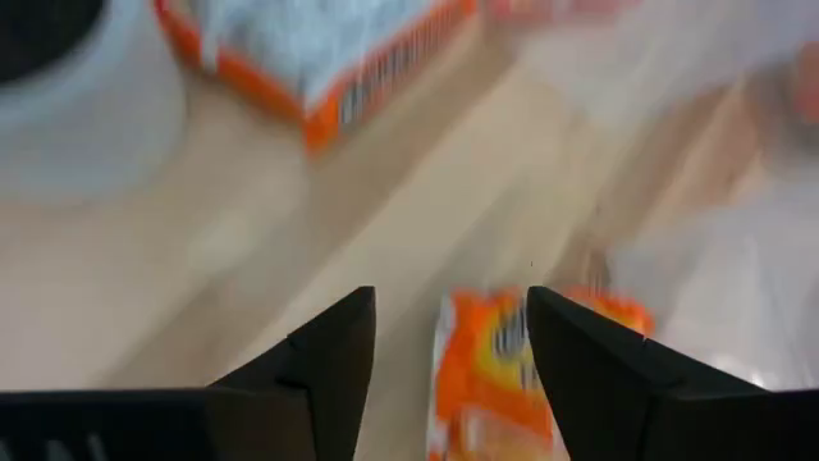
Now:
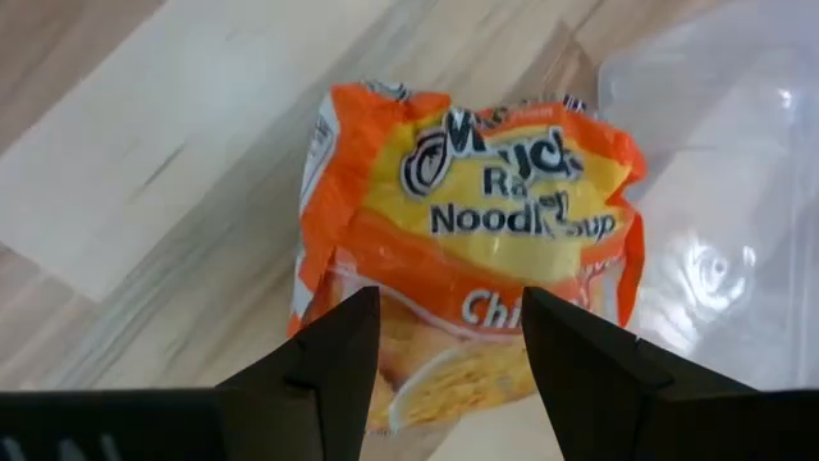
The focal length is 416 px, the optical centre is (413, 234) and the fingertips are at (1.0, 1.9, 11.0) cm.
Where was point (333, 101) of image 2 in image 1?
[452, 305]
